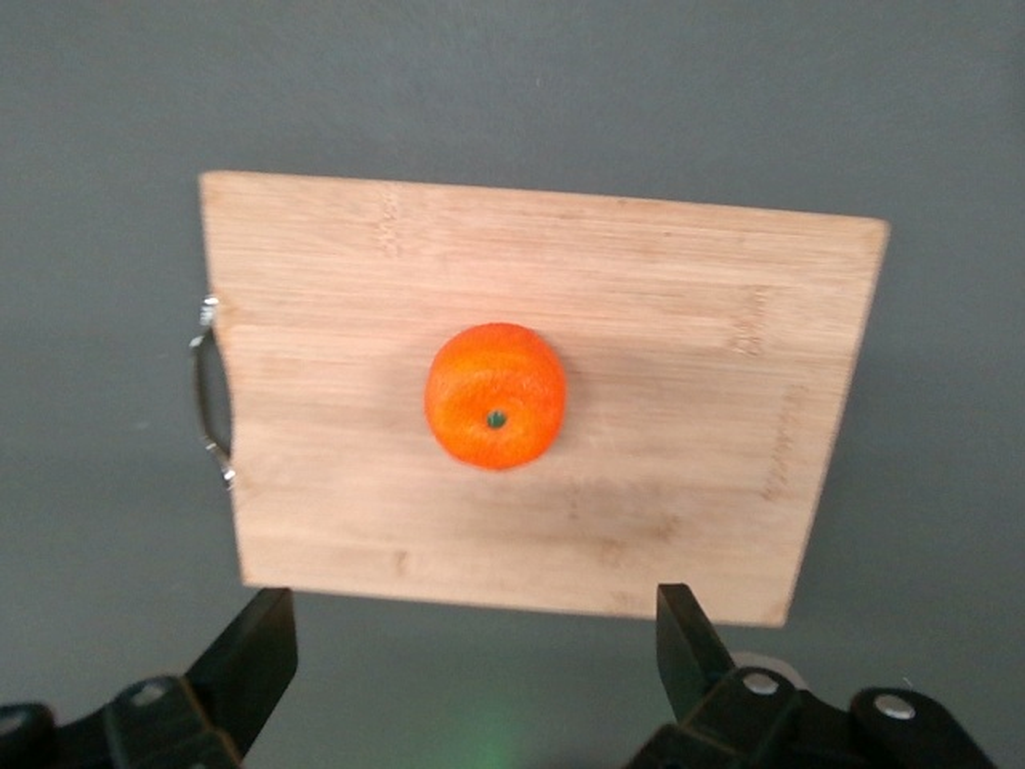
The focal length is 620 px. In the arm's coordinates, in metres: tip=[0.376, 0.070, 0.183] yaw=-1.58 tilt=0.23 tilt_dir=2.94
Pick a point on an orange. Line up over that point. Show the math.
Orange: at (494, 396)
Spot straight below the gripper: (505, 447)
Gap right in the picture ≈ -0.005 m
Gap up in the picture ≈ 0.024 m
Picture right, in the arm's axes = (cos(yaw), sin(yaw)) = (cos(-1.58), sin(-1.58)) = (-0.009, -1.000)
Picture up, in the arm's axes = (-sin(yaw), cos(yaw)) = (1.000, -0.009)
Move = gap right * picture right + gap up * picture up = -0.005 * (-0.009, -1.000) + 0.024 * (1.000, -0.009) = (0.024, 0.005) m
Target = tip + move = (0.376, 0.070) + (0.024, 0.005) = (0.400, 0.075) m
Distance to move = sqrt(0.024^2 + 0.005^2) = 0.025 m
Lined up to begin with (within 0.02 m)? 0.025 >= 0.02, so no
